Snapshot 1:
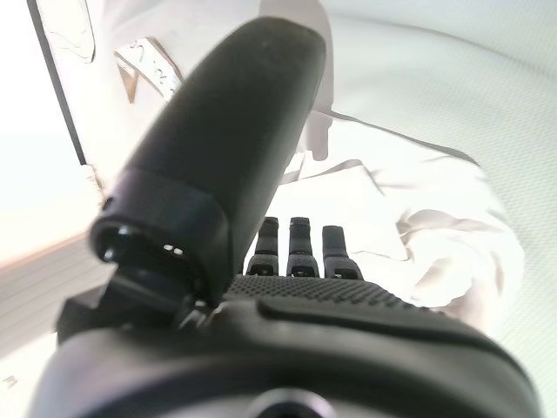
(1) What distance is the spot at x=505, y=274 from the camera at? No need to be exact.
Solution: Around 246 millimetres.
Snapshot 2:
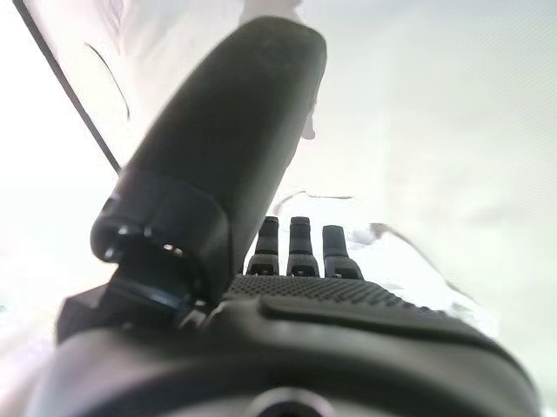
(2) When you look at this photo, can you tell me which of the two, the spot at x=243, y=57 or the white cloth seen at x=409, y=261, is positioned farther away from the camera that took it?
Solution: The white cloth seen at x=409, y=261.
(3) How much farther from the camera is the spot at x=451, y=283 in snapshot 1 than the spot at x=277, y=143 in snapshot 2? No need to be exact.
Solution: 203 millimetres.
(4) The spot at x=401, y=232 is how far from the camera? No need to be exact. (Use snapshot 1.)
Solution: Around 295 millimetres.
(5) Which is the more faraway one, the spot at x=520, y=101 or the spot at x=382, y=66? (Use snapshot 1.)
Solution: The spot at x=382, y=66.
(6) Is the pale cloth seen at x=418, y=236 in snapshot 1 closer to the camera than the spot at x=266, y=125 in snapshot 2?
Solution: No.
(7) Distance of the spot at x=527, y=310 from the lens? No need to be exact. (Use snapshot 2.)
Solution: Around 284 millimetres.
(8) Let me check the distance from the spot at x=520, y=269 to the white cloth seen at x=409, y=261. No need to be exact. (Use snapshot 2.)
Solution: Around 107 millimetres.
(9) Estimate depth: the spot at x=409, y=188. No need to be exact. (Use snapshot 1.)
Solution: Around 288 millimetres.
